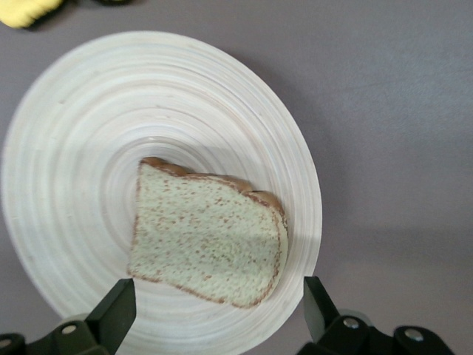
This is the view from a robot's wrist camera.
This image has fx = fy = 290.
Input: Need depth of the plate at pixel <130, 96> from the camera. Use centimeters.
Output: Its depth is about 25.1 cm.
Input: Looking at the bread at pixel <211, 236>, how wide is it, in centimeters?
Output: I'd put it at 14.0 cm.
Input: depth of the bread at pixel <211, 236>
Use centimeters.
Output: 24.7 cm from the camera.
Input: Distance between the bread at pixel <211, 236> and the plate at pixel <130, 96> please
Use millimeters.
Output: Just about 142 mm.
